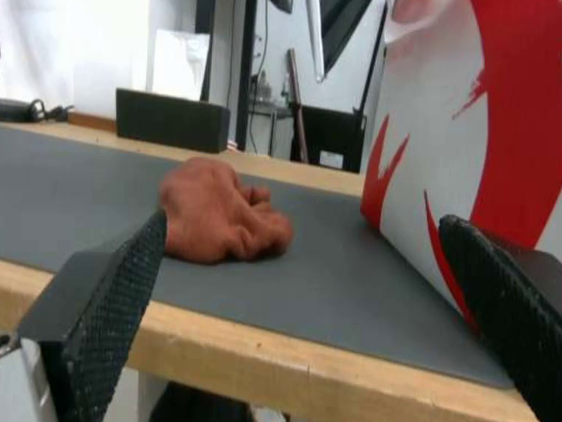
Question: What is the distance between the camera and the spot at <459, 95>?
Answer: Maybe 10.4 in.

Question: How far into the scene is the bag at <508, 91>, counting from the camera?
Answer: Looks like 8.6 in.

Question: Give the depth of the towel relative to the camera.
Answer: The towel sits about 11.5 in away.

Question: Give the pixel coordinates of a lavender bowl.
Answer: This photo doesn't show any lavender bowl.

